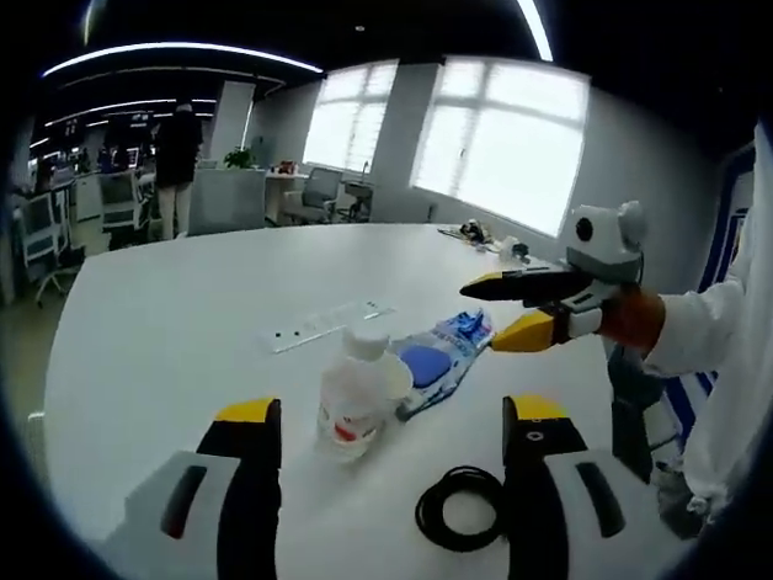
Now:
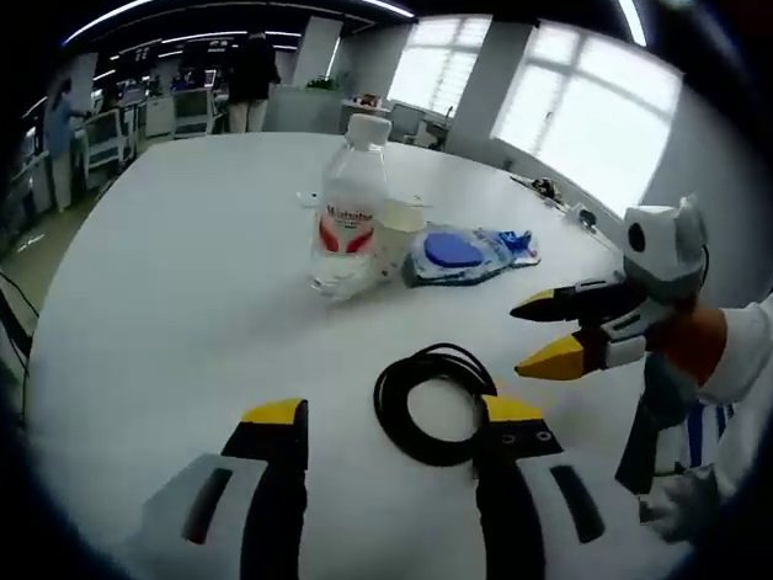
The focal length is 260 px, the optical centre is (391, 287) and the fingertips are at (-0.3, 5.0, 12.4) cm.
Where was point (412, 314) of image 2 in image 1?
[417, 446]
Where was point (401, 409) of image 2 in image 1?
[443, 525]
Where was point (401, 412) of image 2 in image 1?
[443, 527]
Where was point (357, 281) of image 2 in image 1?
[365, 441]
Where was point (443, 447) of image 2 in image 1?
[479, 537]
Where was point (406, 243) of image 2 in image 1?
[398, 396]
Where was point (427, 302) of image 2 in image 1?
[424, 427]
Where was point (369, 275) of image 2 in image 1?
[373, 434]
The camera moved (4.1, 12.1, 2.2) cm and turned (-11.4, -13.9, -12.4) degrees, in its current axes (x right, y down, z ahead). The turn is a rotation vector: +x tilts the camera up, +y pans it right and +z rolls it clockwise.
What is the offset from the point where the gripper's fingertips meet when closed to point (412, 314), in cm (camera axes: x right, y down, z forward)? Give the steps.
Match in image 1: (417, 446)
Lens distortion: too large to triangulate
Estimated depth: about 27.8 cm
Right of the camera = (x - centre x) * depth / focal length = (412 - 391) * 27.8 / 260 = 2.2 cm
Down from the camera = (y - centre y) * depth / focal length = (314 - 287) * 27.8 / 260 = 2.9 cm
From the fingertips = (right, down, depth) - fingertips = (2.2, 2.9, 27.8) - (-0.3, 5.0, 12.4) = (2.5, -2.1, 15.4) cm
Between the fingers? no
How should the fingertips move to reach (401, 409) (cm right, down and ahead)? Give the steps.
Match in image 1: (443, 525)
Lens distortion: too large to triangulate
Estimated depth: about 18.3 cm
Right of the camera: about 0.8 cm
Down from the camera: about 9.3 cm
From the fingertips = (right, down, depth) - fingertips = (0.8, 9.3, 18.3) - (-0.3, 5.0, 12.4) = (1.1, 4.3, 5.9) cm
Between the fingers? no
